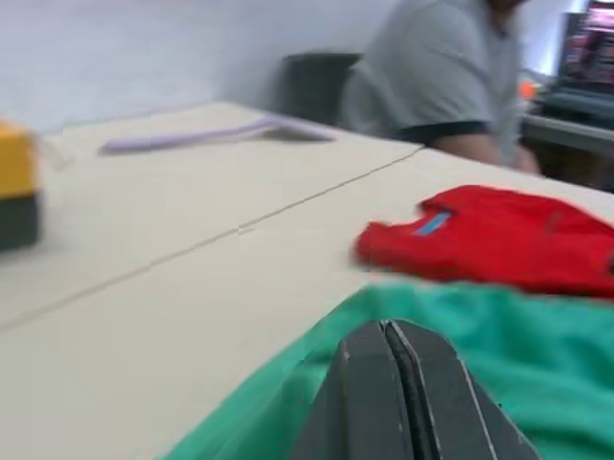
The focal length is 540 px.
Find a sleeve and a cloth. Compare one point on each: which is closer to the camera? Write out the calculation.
Sleeve: pixel (440, 92), depth ~ 92.2 cm
Cloth: pixel (532, 243), depth ~ 45.9 cm
Comparison: 45.9 < 92.2
Closer to the camera: cloth
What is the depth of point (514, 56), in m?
1.01
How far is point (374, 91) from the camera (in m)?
0.99
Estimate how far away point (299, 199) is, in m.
0.55
